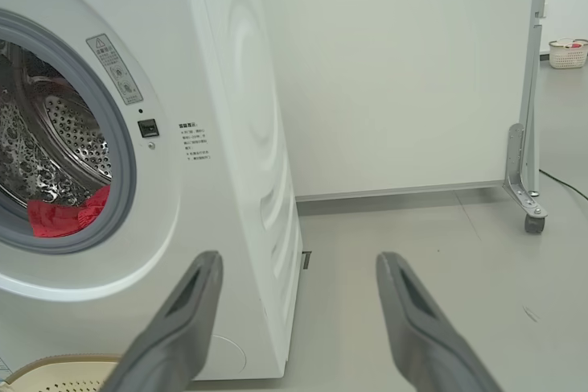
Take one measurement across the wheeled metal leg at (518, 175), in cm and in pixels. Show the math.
Actual size ≈ 24.3 cm
Edge pixels: (508, 134), (534, 232)
Size in pixels = √((534 − 508)² + (232 − 134)²) = 101 px
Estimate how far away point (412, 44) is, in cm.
87.0
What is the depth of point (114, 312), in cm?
58.7
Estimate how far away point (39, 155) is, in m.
0.626
